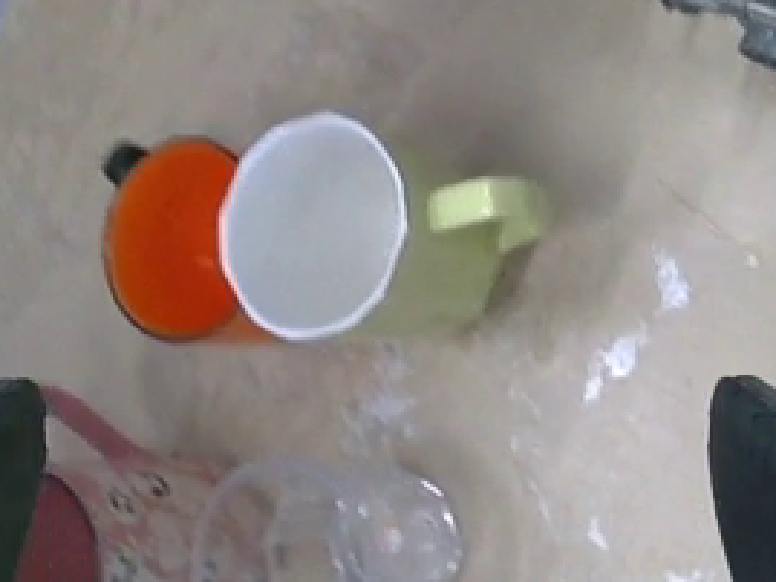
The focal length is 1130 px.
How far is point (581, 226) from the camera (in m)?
0.483
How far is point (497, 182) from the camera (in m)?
0.394
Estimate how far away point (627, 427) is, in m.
0.461
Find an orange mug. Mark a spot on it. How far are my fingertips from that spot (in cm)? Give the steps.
Where the fingertips would meet: at (373, 412), depth: about 14.8 cm
Orange mug: at (162, 257), depth: about 50.1 cm
Forward = object depth - fingertip depth = 50.1 - 14.8 = 35.3 cm
Right of the fingertips: about -11.3 cm
Down from the fingertips: about -0.9 cm
Total distance = sqrt(forward^2 + right^2 + down^2) = sqrt(35.3^2 + (-11.3)^2 + (-0.9)^2) = 37.1 cm
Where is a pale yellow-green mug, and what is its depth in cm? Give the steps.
Pixel: (347, 234)
Edge pixels: (225, 197), (492, 290)
Apparent size = sqrt((492 - 225)^2 + (290 - 197)^2) = 283 px
True size: about 11.4 cm
Depth = focal length * true size / apparent size = 1130 * 11.4 / 283 = 45.5 cm
